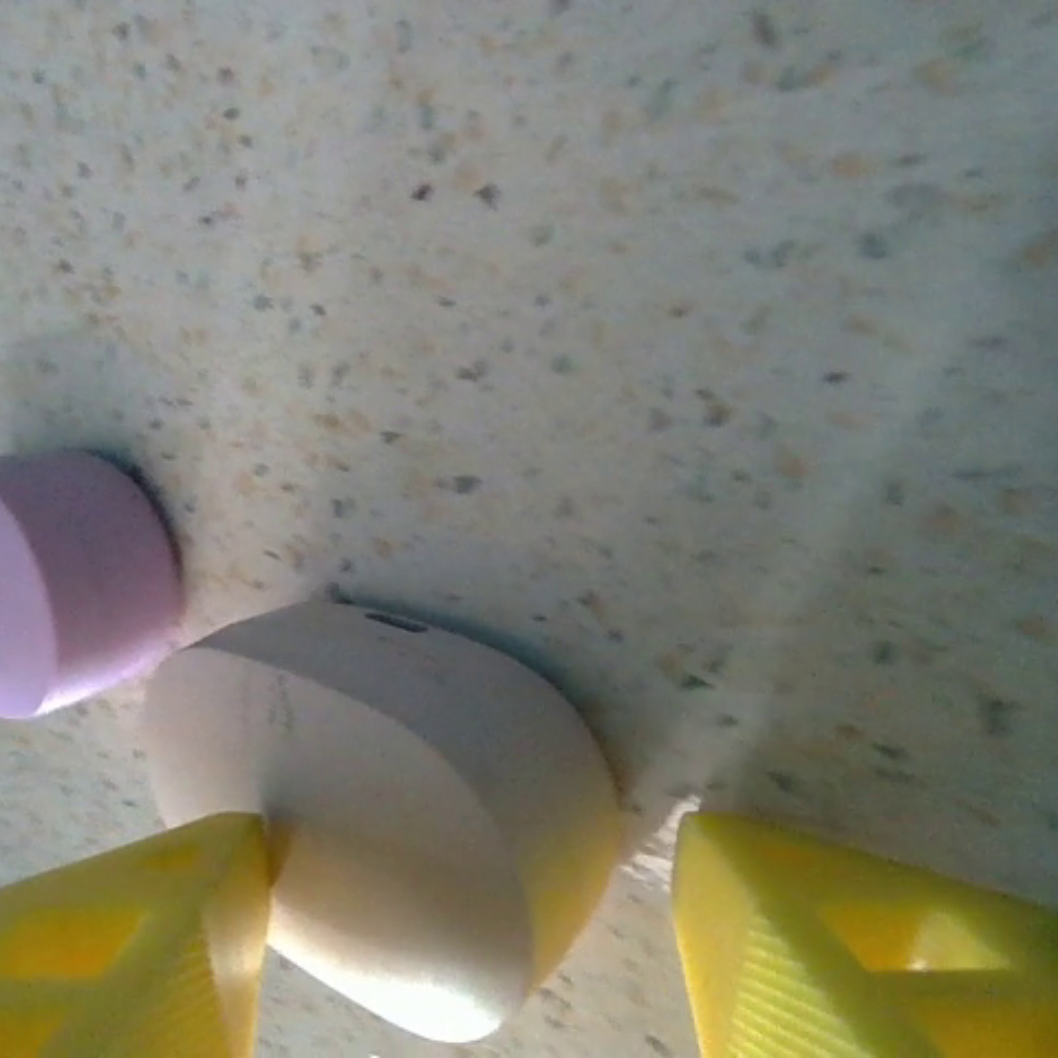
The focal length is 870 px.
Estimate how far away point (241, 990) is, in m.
0.082
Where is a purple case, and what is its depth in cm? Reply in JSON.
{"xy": [27, 578], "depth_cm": 11.7}
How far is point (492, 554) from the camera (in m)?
0.100
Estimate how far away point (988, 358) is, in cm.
6.6
